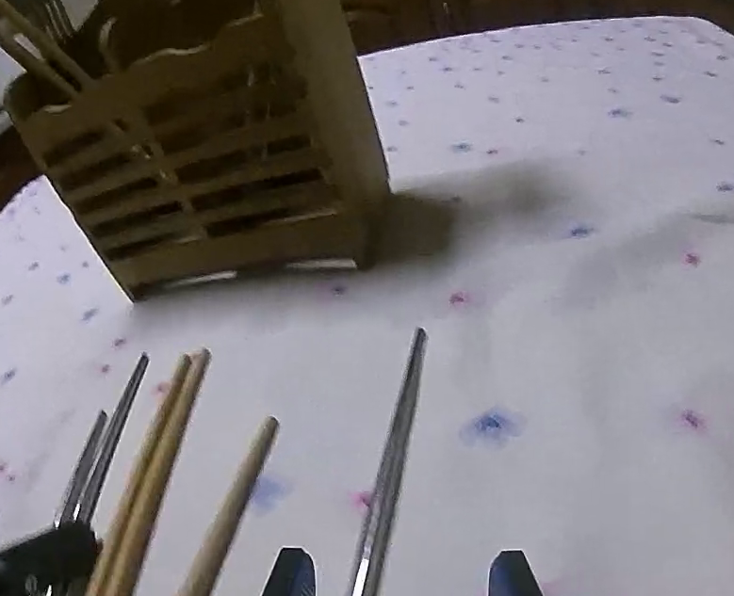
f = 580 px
Compared with the surface at <722, 204>, is the lone steel chopstick at <376, 523> closer to the camera? Answer in JSON.
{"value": true}
When you look at this picture and think about how far things are from the camera, which would you say is nearer, the tablecloth at <715, 354> or the surface at <408, 22>? Answer in JSON.
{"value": "tablecloth at <715, 354>"}
i need the depth for the surface at <709, 532>
[centimetres] Answer in JSON.
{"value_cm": 11.9}
dist the lone steel chopstick at <376, 523> to the tablecloth at <715, 354> (centimetres)? Answer in JSON.
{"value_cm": 11.9}
depth from camera for the surface at <258, 276>
[centimetres] Answer in JSON.
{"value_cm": 27.3}
